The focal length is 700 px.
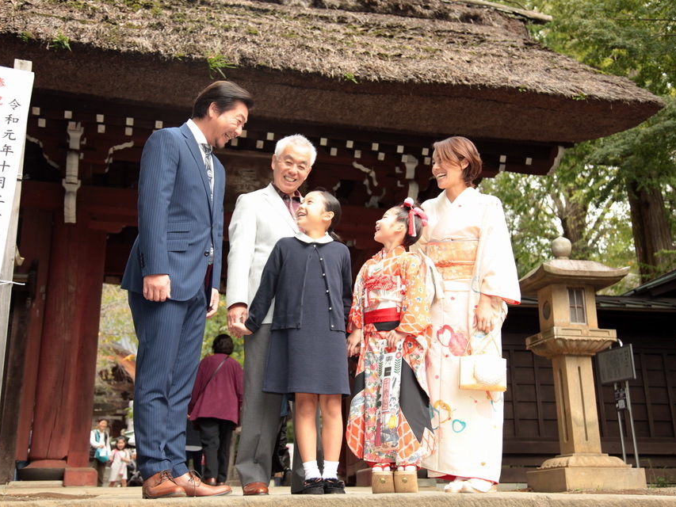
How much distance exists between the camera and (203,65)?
18.1ft

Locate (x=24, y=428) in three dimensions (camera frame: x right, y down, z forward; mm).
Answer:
(-2887, 1615, 6394)

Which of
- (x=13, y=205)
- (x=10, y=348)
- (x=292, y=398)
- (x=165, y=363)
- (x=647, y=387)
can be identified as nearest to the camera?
(x=165, y=363)

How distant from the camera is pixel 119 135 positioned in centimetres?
620

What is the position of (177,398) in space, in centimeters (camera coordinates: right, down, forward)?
(-66, 59, 284)

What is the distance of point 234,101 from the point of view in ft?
10.3

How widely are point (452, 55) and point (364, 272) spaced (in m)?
3.58

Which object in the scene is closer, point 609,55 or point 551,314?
point 551,314

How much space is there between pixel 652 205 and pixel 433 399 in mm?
10929

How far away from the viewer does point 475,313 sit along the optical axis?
10.7 ft

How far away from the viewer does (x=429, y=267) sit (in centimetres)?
328

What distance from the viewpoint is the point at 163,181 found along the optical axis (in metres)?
2.88

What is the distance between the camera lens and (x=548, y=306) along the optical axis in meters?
6.63

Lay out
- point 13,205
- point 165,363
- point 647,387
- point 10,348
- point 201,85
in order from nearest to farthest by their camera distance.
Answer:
point 165,363, point 13,205, point 201,85, point 10,348, point 647,387

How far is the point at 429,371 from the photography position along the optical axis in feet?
10.8

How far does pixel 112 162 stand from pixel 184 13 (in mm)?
1886

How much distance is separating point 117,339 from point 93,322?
16.5 m

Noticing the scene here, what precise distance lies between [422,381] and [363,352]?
31 centimetres

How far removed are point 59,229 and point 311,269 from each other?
4.35 meters

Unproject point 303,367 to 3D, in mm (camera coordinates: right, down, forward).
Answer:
(-150, 493, 3005)

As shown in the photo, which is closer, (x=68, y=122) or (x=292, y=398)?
(x=292, y=398)

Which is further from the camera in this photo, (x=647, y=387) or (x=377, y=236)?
(x=647, y=387)

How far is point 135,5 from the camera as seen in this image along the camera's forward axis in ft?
19.7
